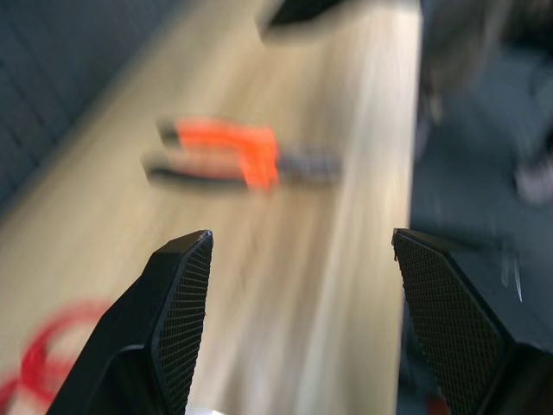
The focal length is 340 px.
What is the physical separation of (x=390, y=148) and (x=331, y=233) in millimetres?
104

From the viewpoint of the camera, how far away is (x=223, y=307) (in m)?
0.21

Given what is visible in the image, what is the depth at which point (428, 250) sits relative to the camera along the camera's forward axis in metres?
0.08

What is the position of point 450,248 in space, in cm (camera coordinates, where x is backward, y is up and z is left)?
(-8.0, -1.0, -4.2)

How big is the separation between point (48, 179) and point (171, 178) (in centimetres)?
9.8

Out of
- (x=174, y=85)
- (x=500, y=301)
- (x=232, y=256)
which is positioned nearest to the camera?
(x=500, y=301)

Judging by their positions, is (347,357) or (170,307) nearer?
(170,307)

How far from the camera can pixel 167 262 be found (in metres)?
0.08

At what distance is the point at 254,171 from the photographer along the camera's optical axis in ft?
0.87

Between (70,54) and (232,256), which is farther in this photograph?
(70,54)

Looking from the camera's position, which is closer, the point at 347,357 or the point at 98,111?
the point at 347,357

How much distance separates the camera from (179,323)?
0.07m

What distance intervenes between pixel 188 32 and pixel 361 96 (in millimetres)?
213

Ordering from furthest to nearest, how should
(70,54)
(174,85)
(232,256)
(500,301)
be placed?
(174,85)
(70,54)
(232,256)
(500,301)

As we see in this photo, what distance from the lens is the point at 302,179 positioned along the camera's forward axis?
0.27m

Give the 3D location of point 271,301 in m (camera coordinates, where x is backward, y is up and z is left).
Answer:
(-0.216, -0.059, 0.002)

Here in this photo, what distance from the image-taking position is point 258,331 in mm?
205

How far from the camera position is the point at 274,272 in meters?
0.23

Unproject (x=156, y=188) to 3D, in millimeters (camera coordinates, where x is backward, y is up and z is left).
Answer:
(-263, 16, 92)

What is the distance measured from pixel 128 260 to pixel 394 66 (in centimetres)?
32.3

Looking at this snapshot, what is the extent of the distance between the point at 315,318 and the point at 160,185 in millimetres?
153

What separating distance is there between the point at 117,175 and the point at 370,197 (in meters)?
0.20

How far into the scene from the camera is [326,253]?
0.774ft
